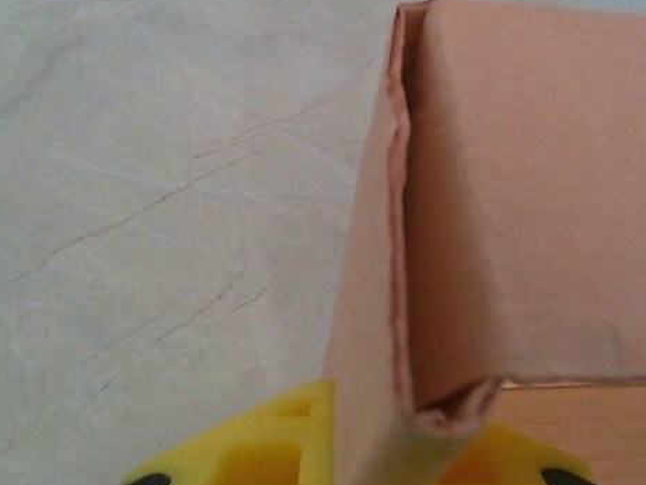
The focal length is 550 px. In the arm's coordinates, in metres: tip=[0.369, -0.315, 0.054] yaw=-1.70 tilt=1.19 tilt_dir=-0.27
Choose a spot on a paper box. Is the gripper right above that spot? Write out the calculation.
Paper box: pixel (580, 189)
Spot straight below the gripper: (352, 413)
Gap right in the picture ≈ -0.004 m
Gap up in the picture ≈ -0.006 m (as if seen from straight overhead; perspective puts the point's pixel above the landing spot)
Picture right, in the arm's axes = (cos(yaw), sin(yaw)) = (cos(-1.70), sin(-1.70)) = (-0.129, -0.992)
Picture up, in the arm's axes = (-sin(yaw), cos(yaw)) = (0.992, -0.129)
Move = gap right × picture right + gap up × picture up = -0.004 × (-0.129, -0.992) + (-0.006) × (0.992, -0.129) = (-0.005, 0.005) m
Target = tip + move = (0.369, -0.315) + (-0.005, 0.005) = (0.364, -0.310) m
Distance to move = √((-0.005)² + 0.005²) = 0.007 m
Lined up (within 0.02 m)? 0.007 < 0.02, so yes
